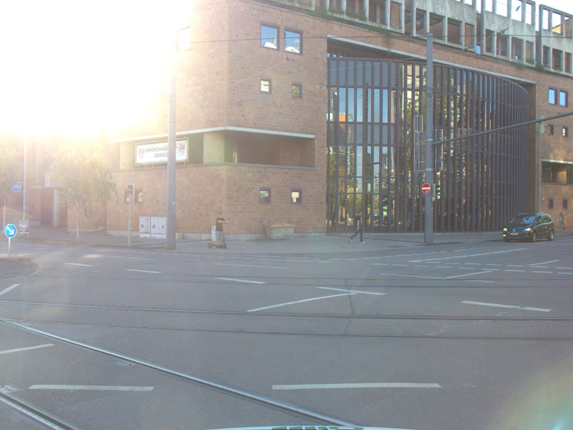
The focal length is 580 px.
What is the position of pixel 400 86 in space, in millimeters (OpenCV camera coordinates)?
(7981, -8583, 40465)

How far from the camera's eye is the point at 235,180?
35208 mm

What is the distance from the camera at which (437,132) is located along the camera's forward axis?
110 ft

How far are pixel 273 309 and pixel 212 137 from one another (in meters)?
27.7

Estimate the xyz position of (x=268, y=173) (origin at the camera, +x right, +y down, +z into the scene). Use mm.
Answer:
(-1159, -2521, 36507)

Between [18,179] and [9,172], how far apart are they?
739mm

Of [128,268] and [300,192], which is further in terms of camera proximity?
[300,192]

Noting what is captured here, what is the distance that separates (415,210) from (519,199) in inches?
508

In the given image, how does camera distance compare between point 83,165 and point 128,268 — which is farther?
point 83,165

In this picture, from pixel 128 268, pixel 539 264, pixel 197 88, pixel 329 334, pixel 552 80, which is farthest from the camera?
pixel 552 80

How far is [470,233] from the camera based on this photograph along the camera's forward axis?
137 feet

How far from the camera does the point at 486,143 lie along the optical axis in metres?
44.0

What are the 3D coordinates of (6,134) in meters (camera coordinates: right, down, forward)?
(-25.44, -6.98, 52.57)

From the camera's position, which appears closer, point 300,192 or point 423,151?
point 423,151

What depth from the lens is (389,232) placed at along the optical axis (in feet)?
132

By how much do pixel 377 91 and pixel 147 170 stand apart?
17750mm

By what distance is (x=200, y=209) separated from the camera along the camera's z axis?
3621 centimetres

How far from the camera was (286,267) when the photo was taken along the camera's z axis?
654 inches

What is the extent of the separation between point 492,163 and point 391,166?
7.71m

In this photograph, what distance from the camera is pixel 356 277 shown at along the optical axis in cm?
1397

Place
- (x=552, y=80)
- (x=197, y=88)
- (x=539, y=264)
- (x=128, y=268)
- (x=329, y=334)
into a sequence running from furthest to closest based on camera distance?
1. (x=552, y=80)
2. (x=197, y=88)
3. (x=539, y=264)
4. (x=128, y=268)
5. (x=329, y=334)

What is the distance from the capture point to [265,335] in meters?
7.39

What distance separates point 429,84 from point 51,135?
35.6 m
